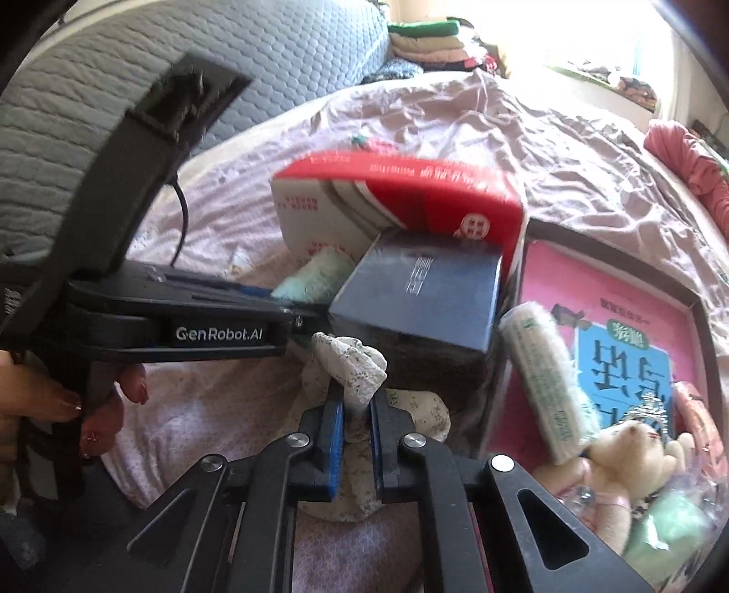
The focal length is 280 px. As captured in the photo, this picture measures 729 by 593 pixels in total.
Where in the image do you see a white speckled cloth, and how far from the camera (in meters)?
(351, 365), 0.105 meters

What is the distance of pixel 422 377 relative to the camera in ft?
0.419

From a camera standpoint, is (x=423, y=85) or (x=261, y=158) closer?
(x=261, y=158)

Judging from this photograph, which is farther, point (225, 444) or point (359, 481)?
point (225, 444)

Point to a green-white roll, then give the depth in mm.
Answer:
(541, 378), 102 mm

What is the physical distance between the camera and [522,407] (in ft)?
0.429

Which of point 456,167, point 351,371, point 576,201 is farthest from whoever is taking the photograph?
point 576,201

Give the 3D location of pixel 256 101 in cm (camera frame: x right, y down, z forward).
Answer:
(-29.6, -60.6, 60.4)

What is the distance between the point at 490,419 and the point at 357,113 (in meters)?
0.606

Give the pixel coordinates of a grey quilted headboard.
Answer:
(114, 91)

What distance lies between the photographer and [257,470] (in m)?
0.061

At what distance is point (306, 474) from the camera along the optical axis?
6.7cm

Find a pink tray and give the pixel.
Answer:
(606, 292)

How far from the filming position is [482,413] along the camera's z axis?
0.454 feet

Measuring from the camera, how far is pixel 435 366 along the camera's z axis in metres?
0.120

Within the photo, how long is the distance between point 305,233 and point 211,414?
0.148 meters

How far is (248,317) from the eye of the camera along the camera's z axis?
0.091m

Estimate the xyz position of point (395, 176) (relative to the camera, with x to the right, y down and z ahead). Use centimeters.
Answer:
(2.3, -8.5, 16.0)

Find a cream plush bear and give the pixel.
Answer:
[628, 461]

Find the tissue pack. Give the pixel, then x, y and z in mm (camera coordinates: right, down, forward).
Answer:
(315,278), at (-27, -20, 169)

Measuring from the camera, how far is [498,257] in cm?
13.5

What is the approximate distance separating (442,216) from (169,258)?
29.0cm
